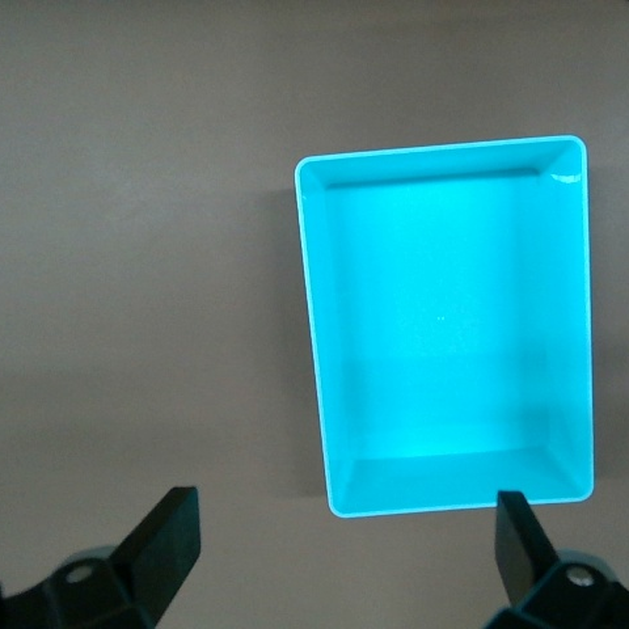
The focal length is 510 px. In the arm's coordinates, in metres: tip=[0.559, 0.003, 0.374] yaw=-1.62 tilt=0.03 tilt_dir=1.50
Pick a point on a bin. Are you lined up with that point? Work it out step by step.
Bin: at (448, 329)
Going straight down, the gripper lands at: (381, 339)
Gap right in the image ≈ 0.066 m
Gap up in the image ≈ 0.008 m
Image right, in the arm's axes = (cos(yaw), sin(yaw)) = (cos(-1.62), sin(-1.62)) = (-0.049, -0.999)
Image up, in the arm's axes = (-sin(yaw), cos(yaw)) = (0.999, -0.049)
Move = gap right × image right + gap up × image up = 0.066 × (-0.049, -0.999) + 0.008 × (0.999, -0.049) = (0.005, -0.066) m
Target = tip + move = (0.559, 0.003) + (0.005, -0.066) = (0.564, -0.063) m
Length of the move = √(0.005² + (-0.066)²) = 0.066 m
Lined up (within 0.02 m)? 0.066 ≥ 0.02, so no
